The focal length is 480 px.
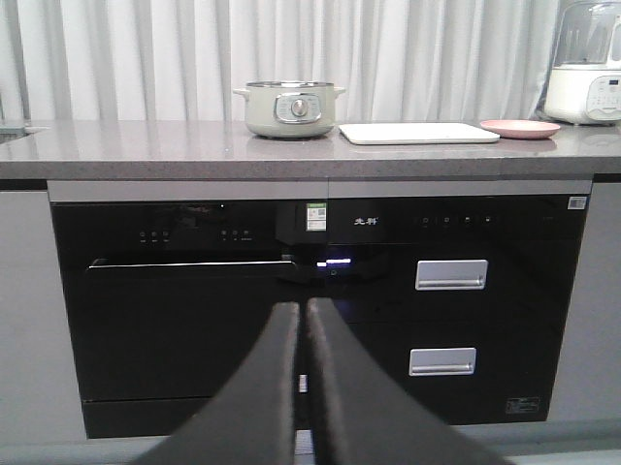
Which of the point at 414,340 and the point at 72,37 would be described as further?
the point at 72,37

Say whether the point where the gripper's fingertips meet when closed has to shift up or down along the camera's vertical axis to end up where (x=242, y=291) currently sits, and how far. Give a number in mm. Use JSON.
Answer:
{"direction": "down", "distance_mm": 145}

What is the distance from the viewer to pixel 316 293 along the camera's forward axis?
107.0 centimetres

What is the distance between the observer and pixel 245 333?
1095mm

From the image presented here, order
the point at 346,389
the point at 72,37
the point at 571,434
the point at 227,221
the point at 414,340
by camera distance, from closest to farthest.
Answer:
1. the point at 346,389
2. the point at 227,221
3. the point at 414,340
4. the point at 571,434
5. the point at 72,37

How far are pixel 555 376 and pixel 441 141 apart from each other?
2.202 ft

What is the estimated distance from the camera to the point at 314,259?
1.059m

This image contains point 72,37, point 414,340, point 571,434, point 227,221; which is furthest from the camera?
point 72,37

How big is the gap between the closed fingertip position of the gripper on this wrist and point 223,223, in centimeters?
91.1

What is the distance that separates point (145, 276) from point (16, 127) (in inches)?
29.92

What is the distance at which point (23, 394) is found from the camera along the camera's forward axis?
1.160 m

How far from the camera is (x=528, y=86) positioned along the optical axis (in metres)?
1.637

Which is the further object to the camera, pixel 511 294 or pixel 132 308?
pixel 511 294

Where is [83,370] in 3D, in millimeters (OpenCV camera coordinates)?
(-507, 373, 1139)

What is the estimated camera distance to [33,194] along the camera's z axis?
1007mm

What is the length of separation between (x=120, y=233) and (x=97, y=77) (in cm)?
76.9

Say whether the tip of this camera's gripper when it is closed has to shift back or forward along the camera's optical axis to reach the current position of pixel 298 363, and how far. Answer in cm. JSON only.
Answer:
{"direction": "back", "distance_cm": 4.1}

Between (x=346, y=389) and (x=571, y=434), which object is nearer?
(x=346, y=389)

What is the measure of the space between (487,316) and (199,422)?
122.1 centimetres

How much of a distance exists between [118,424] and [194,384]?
24.8cm

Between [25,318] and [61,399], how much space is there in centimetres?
23.2

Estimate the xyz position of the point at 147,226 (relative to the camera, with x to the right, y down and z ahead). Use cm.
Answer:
(-31.6, 2.9, 100.2)

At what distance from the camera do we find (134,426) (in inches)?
45.94

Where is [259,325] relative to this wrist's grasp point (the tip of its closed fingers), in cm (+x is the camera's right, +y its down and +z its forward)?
(-9.1, 22.8, 96.8)

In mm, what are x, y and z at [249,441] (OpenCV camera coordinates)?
(-7, 30, 64)

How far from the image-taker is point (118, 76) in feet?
5.008

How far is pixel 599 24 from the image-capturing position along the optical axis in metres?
1.448
